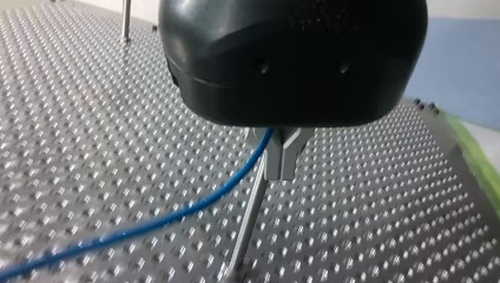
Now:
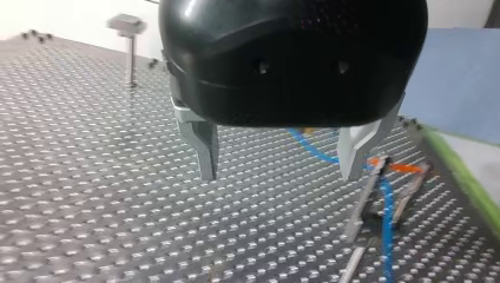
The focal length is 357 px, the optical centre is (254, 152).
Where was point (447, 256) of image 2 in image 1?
[429, 226]
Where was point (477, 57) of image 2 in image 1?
out of view
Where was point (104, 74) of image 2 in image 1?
[101, 28]
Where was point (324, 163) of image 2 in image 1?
hidden
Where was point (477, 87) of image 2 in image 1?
out of view
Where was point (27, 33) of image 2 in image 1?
out of view
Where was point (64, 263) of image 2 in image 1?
out of view
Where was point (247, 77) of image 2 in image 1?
on the gripper
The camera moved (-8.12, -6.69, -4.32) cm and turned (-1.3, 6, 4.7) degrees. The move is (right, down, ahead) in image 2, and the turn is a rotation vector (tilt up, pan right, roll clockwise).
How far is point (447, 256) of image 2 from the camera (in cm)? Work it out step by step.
In image 1: (429, 226)
Lens distortion: small
With the camera's turn undone = (429, 226) rotated by (1.3, -6, -4.7) degrees = (389, 202)
Disparity in x = 389 − 447 = -58 px
Pixels from centre = 389 − 254 = 135 px
Depth = (focal length × move right − pixels from centre × move ahead) ÷ disparity = (357 × (-8.12) − 135 × (-4.32)) ÷ (-58) = (-2898.84 − (-583.2)) ÷ (-58) = -2315.64 ÷ (-58) = 39.9 cm
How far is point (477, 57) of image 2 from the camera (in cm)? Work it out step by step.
In image 1: out of view, so can't triangulate
Estimated depth ≈ 100.7 cm
